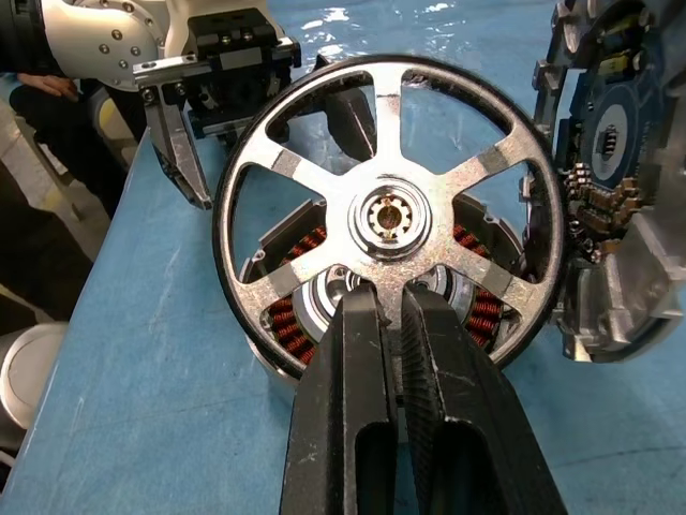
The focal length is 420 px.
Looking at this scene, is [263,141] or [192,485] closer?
[263,141]

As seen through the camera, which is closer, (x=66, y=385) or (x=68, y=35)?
(x=66, y=385)

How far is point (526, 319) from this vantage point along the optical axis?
9.3 centimetres

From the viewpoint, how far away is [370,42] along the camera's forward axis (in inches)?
15.02

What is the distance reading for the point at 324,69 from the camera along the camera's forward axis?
0.303 ft

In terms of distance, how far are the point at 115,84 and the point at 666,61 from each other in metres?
0.263

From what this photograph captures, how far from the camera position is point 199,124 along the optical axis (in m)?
0.208

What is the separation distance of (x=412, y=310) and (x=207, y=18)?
0.183 meters

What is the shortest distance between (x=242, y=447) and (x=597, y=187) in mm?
133

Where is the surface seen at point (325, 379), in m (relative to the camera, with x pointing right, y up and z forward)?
(-0.002, -0.019, 0.068)

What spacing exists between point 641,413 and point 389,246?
0.331ft

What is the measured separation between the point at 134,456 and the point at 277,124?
0.129 m

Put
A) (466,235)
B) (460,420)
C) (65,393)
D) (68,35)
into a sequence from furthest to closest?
(68,35) → (65,393) → (466,235) → (460,420)

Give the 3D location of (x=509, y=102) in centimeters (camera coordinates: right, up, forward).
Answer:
(4.1, 3.7, 10.0)

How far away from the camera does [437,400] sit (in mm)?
62

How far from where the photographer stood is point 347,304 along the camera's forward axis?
8.2cm

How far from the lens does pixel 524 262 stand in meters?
0.104

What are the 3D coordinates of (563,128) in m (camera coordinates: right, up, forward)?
(0.053, 0.031, 0.099)

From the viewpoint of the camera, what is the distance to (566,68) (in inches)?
3.94

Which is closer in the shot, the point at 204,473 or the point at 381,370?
the point at 381,370

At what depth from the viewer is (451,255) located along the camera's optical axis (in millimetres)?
94

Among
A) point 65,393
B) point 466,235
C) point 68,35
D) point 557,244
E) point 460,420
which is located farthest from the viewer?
point 68,35

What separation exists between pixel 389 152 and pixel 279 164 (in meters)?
0.026
